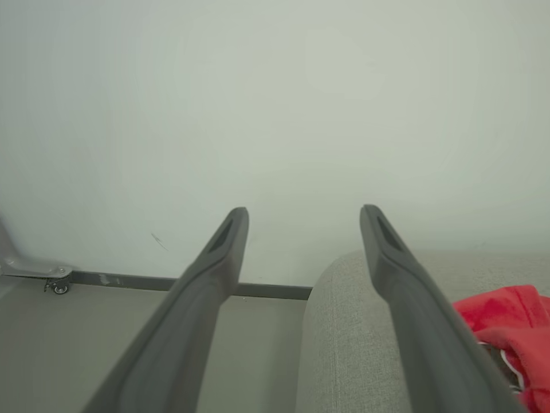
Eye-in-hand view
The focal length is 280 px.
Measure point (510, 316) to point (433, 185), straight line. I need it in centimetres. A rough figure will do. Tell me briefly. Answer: The vector from point (510, 316) to point (433, 185) has a length of 42 centimetres.
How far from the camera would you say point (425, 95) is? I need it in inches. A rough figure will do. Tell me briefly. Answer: Point (425, 95) lies at roughly 20 inches from the camera.
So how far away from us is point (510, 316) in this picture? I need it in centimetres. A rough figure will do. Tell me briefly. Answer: The z-distance from the camera to point (510, 316) is 23 centimetres.
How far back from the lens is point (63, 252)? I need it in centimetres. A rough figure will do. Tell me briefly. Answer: The z-distance from the camera to point (63, 252) is 84 centimetres.
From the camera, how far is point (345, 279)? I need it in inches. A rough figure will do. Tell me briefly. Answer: The z-distance from the camera to point (345, 279) is 15 inches.
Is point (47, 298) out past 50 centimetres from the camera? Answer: Yes.
